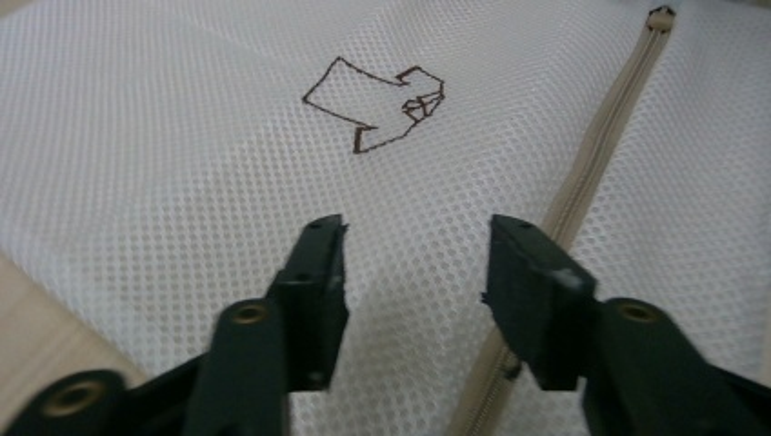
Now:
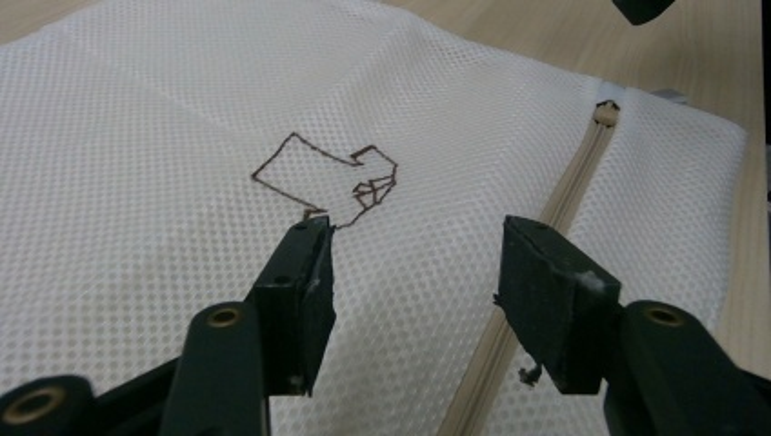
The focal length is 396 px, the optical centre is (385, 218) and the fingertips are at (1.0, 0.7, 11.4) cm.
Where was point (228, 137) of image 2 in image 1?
[275, 65]
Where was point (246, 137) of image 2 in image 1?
[293, 64]
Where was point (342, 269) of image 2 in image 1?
[396, 183]
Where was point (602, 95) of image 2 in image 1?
[657, 2]
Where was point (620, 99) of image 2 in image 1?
[677, 4]
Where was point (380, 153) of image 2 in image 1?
[426, 73]
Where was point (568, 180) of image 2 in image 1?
[621, 85]
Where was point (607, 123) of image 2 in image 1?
[661, 28]
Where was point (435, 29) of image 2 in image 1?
out of view
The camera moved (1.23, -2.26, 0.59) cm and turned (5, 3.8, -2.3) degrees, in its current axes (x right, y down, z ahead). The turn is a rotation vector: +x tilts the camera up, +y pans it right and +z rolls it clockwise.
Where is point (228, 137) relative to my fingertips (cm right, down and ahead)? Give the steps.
Same point in image 1: (275, 65)
Lens distortion: small
Without the rotation = (275, 65) rotated by (-5, -3.8, 2.3) degrees = (255, 96)
Parallax in y = 96 - 137 = -41 px
Pixels from centre = 96 - 218 = -122 px
Depth = (focal length * move down - pixels from centre * move ahead) / parallax = (396 * (-2.26) - (-122) * 0.59) / (-41) = (-894.96 - (-71.98)) / (-41) = -822.98 / (-41) = 20.1 cm
Right of the camera = (x - centre x) * depth / focal length = (228 - 385) * 20.1 / 396 = -8.0 cm
Down from the camera = (y - centre y) * depth / focal length = (137 - 218) * 20.1 / 396 = -4.1 cm
From the fingertips = (right, down, depth) - fingertips = (-8.0, -4.1, 20.1) - (1.0, 0.7, 11.4) = (-9.0, -4.8, 8.7) cm
Between the fingers? no
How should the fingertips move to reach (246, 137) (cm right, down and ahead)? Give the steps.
Same point in image 1: (293, 64)
Lens distortion: small
Without the rotation = (293, 64) rotated by (-5, -3.8, 2.3) degrees = (274, 96)
Parallax in y = 96 - 137 = -41 px
Pixels from centre = 96 - 218 = -122 px
Depth = (focal length * move down - pixels from centre * move ahead) / parallax = (396 * (-2.26) - (-122) * 0.59) / (-41) = (-894.96 - (-71.98)) / (-41) = -822.98 / (-41) = 20.1 cm
Right of the camera = (x - centre x) * depth / focal length = (246 - 385) * 20.1 / 396 = -7.1 cm
Down from the camera = (y - centre y) * depth / focal length = (137 - 218) * 20.1 / 396 = -4.1 cm
From the fingertips = (right, down, depth) - fingertips = (-7.1, -4.1, 20.1) - (1.0, 0.7, 11.4) = (-8.1, -4.8, 8.7) cm
Between the fingers? no
